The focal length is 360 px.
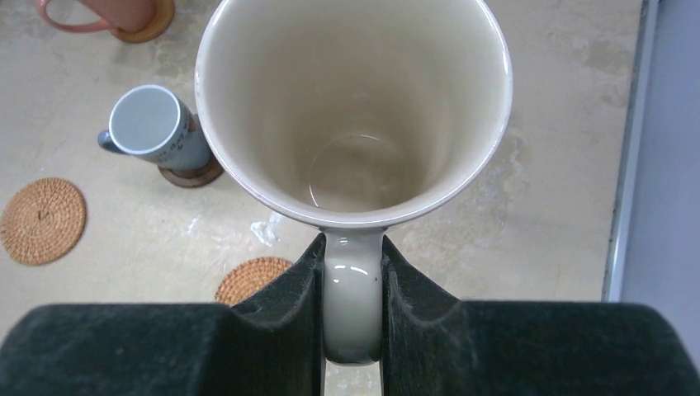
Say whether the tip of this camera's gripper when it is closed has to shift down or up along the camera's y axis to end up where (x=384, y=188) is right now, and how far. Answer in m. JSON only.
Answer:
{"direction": "up", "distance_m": 0.023}

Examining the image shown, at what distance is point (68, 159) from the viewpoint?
1.391ft

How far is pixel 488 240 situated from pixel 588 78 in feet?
0.745

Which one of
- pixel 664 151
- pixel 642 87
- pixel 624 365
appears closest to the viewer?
pixel 624 365

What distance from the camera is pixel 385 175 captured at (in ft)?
0.617

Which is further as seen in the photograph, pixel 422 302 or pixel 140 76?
pixel 140 76

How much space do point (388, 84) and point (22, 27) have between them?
58.6 cm

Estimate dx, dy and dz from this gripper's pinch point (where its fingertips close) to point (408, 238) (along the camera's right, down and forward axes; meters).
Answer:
(0.056, 0.020, 0.229)

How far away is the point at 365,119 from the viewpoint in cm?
18.1

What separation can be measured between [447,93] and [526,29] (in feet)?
1.249

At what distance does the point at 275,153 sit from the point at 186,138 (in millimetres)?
234

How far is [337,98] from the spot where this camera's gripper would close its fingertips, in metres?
0.067

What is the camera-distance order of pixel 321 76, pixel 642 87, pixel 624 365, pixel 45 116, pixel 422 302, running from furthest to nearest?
1. pixel 45 116
2. pixel 642 87
3. pixel 321 76
4. pixel 422 302
5. pixel 624 365

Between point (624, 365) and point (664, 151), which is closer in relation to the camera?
point (624, 365)

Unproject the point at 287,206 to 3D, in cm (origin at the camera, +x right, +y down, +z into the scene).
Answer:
(-1.9, 0.1, 10.1)

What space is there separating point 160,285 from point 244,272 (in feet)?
0.310

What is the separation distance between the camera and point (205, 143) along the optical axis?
377mm

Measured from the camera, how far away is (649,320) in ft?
0.110

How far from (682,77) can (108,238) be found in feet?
2.136

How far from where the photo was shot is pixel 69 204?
0.405 m

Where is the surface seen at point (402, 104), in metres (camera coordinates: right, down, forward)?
(0.021, -0.045, 0.162)

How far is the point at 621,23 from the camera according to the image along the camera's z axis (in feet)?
1.390

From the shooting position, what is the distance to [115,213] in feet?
1.326

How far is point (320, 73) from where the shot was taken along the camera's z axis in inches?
5.97

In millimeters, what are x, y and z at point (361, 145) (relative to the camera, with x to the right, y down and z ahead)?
(2, -31, 190)

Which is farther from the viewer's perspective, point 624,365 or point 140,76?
point 140,76

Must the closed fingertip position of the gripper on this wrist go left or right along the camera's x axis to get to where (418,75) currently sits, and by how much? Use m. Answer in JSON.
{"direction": "right", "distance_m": 0.027}
